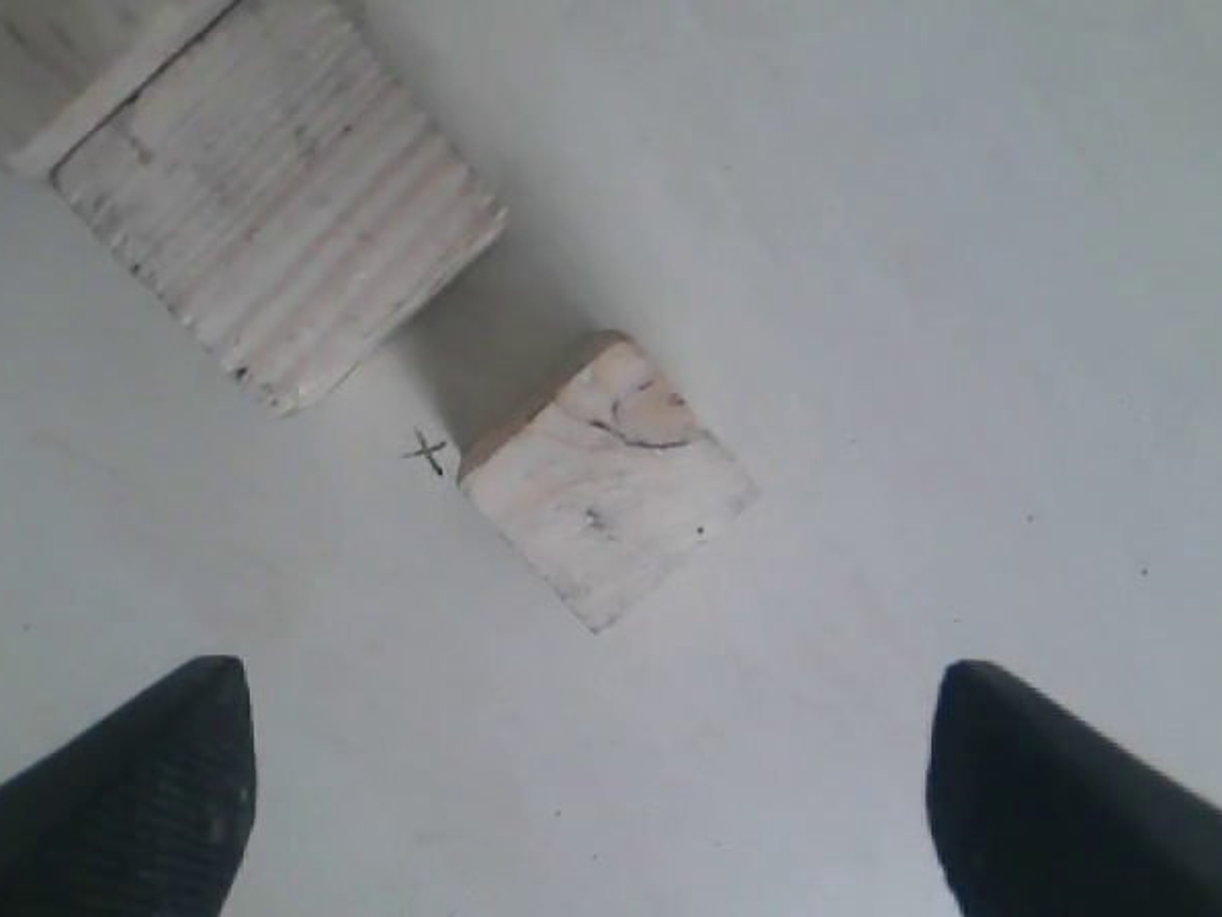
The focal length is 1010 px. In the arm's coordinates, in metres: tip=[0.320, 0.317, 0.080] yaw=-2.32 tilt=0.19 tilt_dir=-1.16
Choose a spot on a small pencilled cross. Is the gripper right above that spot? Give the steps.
Small pencilled cross: at (424, 451)
Where the gripper would land: (557, 572)
Error right in the image ≈ -0.026 m
Error up in the image ≈ 0.014 m
Image right, in the arm's axes = (cos(yaw), sin(yaw)) = (cos(-2.32), sin(-2.32)) = (-0.681, -0.732)
Image up, in the arm's axes = (-sin(yaw), cos(yaw)) = (0.732, -0.681)
Move = error right · image right + error up · image up = -0.026 · (-0.681, -0.732) + 0.014 · (0.732, -0.681) = (0.028, 0.009) m
Target = tip + move = (0.320, 0.317) + (0.028, 0.009) = (0.348, 0.326) m
Length of the move = √(0.028² + 0.009²) = 0.029 m
Lined up (within 0.02 m)? 0.029 ≥ 0.02, so no
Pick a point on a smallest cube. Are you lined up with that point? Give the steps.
Smallest cube: at (608, 473)
Where the gripper would land: (557, 572)
Error right in the image ≈ 0.008 m
Error up in the image ≈ 0.017 m
Image right, in the arm's axes = (cos(yaw), sin(yaw)) = (cos(-2.32), sin(-2.32)) = (-0.681, -0.732)
Image up, in the arm's axes = (-sin(yaw), cos(yaw)) = (0.732, -0.681)
Move = error right · image right + error up · image up = 0.008 · (-0.681, -0.732) + 0.017 · (0.732, -0.681) = (0.007, -0.017) m
Target = tip + move = (0.320, 0.317) + (0.007, -0.017) = (0.327, 0.300) m
Length of the move = √(0.007² + (-0.017)²) = 0.018 m
Lined up (within 0.02 m)? 0.018 < 0.02, so yes
